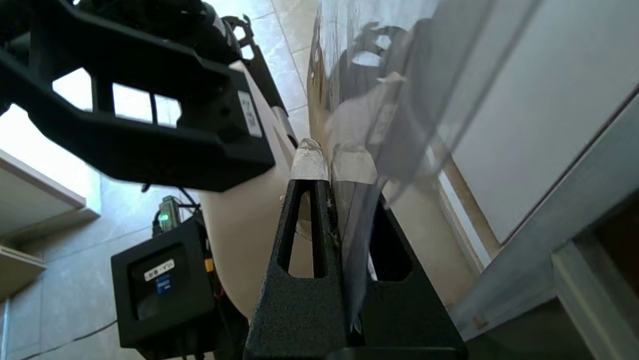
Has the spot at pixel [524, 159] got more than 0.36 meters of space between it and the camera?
yes
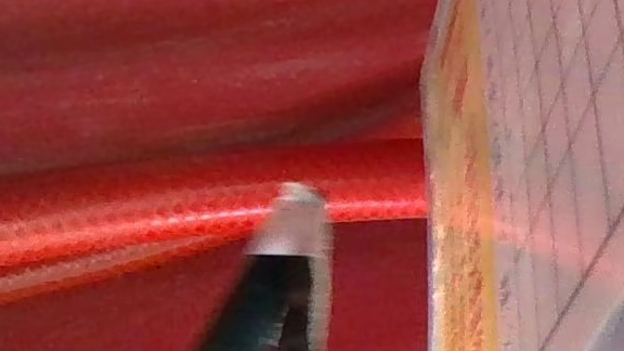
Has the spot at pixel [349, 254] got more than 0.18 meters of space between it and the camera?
yes
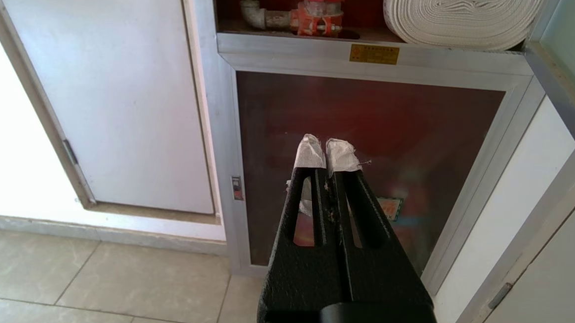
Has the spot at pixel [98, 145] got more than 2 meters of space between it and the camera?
no
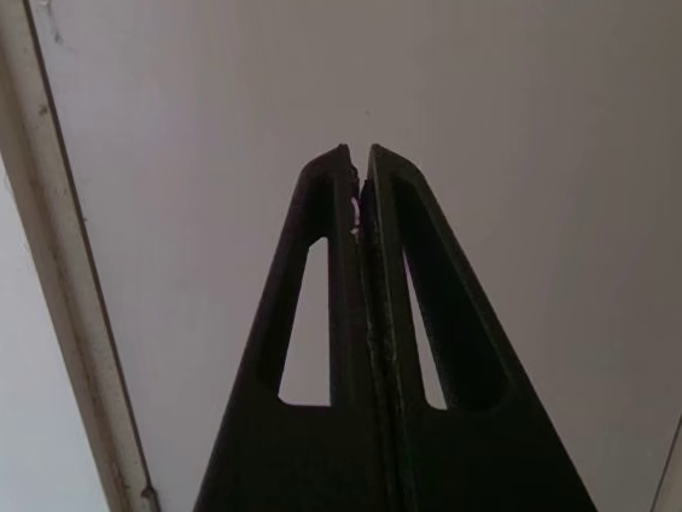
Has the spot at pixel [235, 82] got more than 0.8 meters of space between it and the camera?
no
